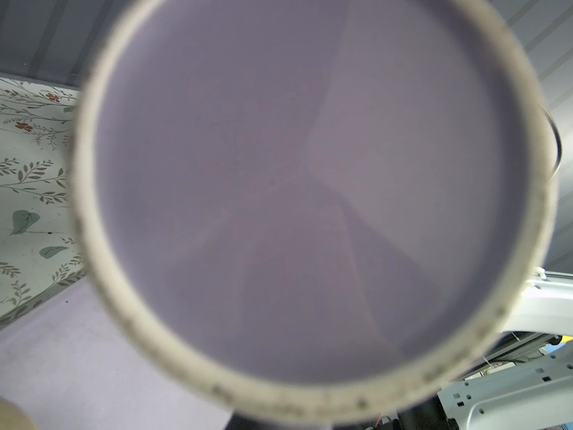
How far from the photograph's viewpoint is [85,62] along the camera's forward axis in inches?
17.12

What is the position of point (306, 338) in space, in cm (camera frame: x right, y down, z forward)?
(0.5, 2.6, 5.5)

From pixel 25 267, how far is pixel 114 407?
0.144 m

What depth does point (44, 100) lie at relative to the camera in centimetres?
35.9

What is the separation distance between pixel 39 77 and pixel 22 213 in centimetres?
29.0

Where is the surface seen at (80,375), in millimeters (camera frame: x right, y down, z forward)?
(-172, 126, 204)

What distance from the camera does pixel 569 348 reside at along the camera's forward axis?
291 millimetres

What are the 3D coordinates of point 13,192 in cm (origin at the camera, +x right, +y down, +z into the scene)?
(-28.4, -2.1, 25.6)

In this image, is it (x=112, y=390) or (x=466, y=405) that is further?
(x=466, y=405)

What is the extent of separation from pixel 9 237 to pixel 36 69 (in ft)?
1.033

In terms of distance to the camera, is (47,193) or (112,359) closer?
(112,359)

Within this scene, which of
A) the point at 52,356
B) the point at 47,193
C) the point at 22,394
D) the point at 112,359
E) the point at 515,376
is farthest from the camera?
the point at 515,376

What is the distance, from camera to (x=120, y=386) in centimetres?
21.9

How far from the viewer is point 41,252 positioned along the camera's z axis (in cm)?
24.2

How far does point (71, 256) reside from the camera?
25.8 cm

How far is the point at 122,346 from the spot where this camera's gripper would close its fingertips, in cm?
22.7

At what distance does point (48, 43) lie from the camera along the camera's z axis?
376 millimetres

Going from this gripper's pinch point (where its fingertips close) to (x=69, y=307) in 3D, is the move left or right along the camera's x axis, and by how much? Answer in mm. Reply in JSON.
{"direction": "left", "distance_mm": 203}

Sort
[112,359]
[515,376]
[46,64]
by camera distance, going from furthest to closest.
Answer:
[46,64] → [515,376] → [112,359]

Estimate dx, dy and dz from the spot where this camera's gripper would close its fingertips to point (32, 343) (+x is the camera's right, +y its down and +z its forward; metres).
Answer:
(-0.204, 0.045, 0.102)

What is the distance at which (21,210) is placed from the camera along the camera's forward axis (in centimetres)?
25.1

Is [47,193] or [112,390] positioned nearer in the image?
[112,390]

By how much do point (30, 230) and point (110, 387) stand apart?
167 mm

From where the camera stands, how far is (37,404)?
0.587 ft

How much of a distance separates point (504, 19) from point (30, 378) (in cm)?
80.5

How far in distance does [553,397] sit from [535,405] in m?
0.021

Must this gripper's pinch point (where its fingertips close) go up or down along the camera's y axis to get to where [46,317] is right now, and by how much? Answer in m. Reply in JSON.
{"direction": "down", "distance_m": 0.032}
